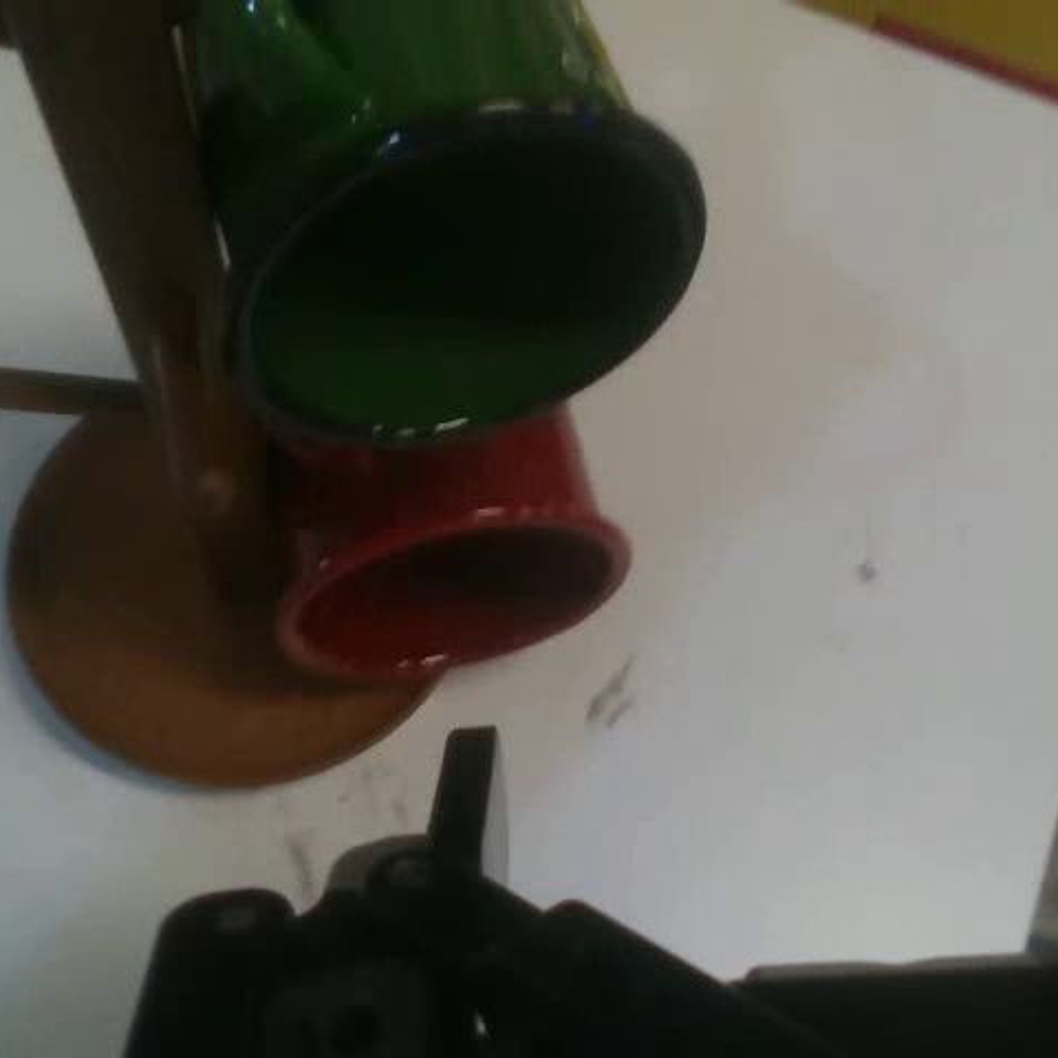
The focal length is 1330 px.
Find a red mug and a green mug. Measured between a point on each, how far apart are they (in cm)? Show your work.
Red mug: pixel (452, 552), depth ≈ 42.2 cm
Green mug: pixel (457, 225), depth ≈ 28.7 cm
Gap across the image ≈ 7.4 cm
Depth gap = 42.2 - 28.7 = 13.5 cm
Straight-line distance = √(gap across the image² + depth gap²) = √(7.4² + 13.5²) = 15.4 cm
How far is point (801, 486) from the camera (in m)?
0.48
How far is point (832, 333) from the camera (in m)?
0.51
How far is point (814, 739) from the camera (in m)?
0.44
